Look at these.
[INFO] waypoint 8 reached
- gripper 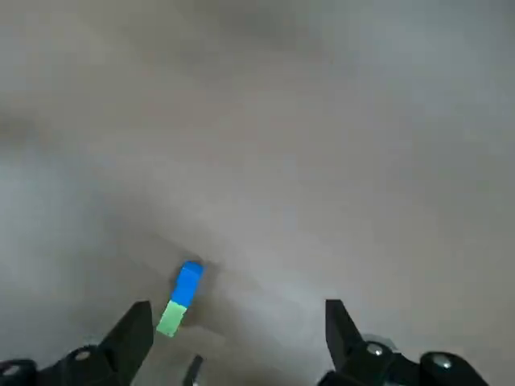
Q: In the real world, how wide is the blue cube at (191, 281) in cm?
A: 2.1 cm.
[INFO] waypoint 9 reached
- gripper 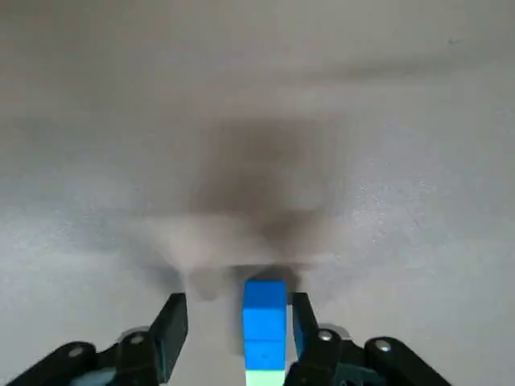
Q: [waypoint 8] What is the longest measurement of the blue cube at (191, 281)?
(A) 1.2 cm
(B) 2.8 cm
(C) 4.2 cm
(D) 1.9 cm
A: C
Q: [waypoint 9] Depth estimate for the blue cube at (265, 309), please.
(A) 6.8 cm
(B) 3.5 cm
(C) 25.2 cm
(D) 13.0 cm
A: D
